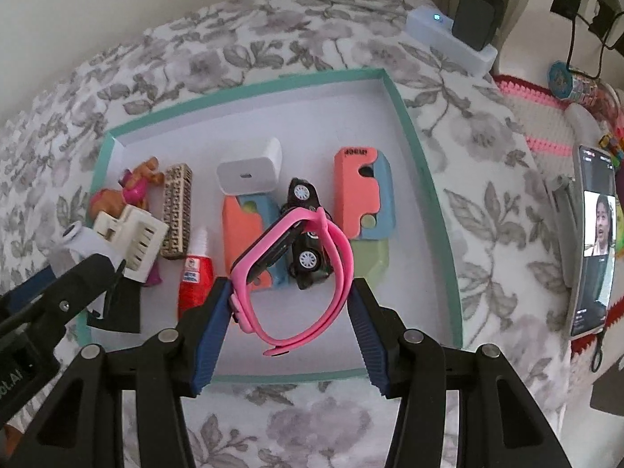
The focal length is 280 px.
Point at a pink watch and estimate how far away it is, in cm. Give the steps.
Location: (296, 221)
Endpoints: (241, 328), (345, 236)
Span in pixels = sqrt((345 - 241)^2 + (328 - 236)^2) = 139 px
Physical span ≈ 6.0 cm
Depth = focal length * physical span / span in pixels = 280 * 6.0 / 139 = 12.1 cm
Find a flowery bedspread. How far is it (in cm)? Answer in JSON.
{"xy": [487, 231], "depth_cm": 17.2}
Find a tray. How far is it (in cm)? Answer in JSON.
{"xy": [316, 114], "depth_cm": 23.2}
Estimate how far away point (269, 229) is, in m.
0.118
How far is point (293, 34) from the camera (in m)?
0.286
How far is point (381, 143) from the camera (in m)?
0.211
